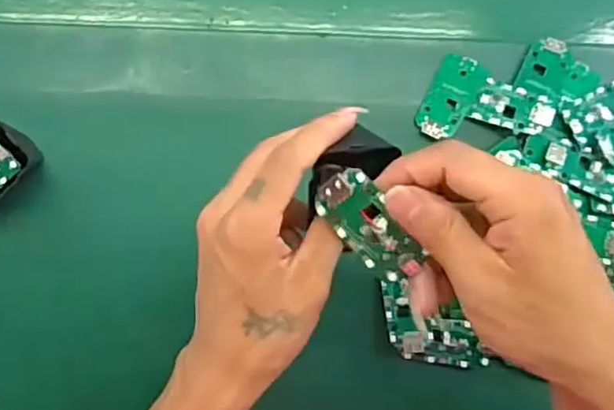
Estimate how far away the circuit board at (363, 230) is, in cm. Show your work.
Edges: (322, 166), (417, 270)
Real size ≈ 6.9 cm
Size in the image = √((417 − 322)² + (270 − 166)²) = 141 px
Focal length ≈ 620 px
Depth = focal length × real size / size in the image = 620 × 6.9 / 141 = 30.3 cm
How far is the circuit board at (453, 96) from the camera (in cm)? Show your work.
Edges: (474, 60), (422, 134)
Real size ≈ 6.5 cm
Size in the image = √((474 − 422)² + (134 − 60)²) = 90 px
Depth = focal length × real size / size in the image = 620 × 6.5 / 90 = 44.8 cm
